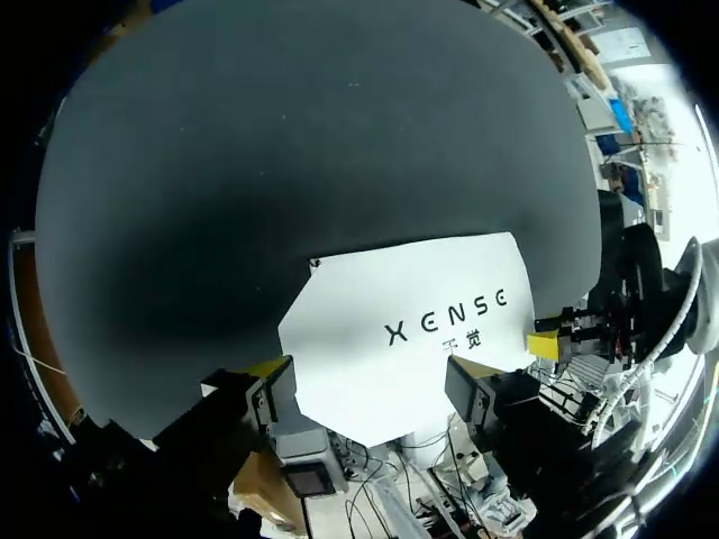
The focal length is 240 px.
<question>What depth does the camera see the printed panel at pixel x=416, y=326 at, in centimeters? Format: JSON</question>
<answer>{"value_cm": 19.6}</answer>
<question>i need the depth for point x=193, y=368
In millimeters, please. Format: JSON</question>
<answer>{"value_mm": 176}</answer>
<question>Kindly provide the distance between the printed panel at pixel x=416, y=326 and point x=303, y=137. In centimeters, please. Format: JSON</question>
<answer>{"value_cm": 19.5}</answer>
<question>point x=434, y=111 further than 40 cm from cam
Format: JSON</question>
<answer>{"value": false}</answer>
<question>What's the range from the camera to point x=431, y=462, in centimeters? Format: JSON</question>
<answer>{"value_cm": 93.2}</answer>
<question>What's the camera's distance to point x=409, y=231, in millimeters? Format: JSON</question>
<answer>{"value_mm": 223}</answer>
